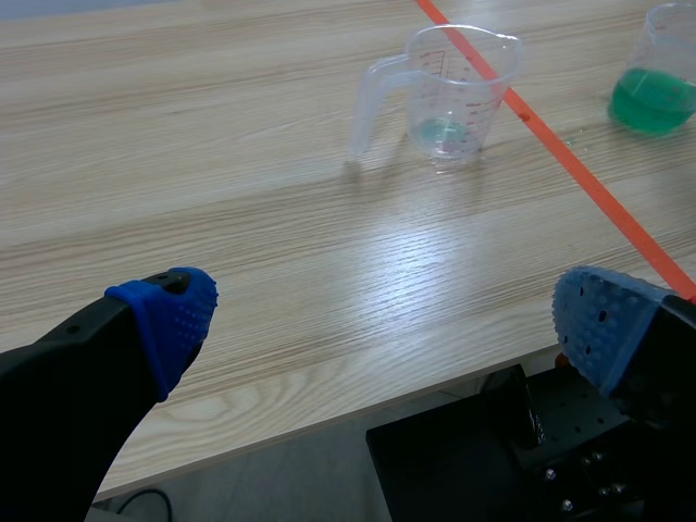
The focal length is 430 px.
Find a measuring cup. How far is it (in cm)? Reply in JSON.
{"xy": [455, 97], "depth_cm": 33.0}
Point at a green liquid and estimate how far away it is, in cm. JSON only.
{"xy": [654, 102], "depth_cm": 40.0}
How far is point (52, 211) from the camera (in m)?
0.351
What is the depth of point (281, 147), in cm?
40.2
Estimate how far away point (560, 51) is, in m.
0.511
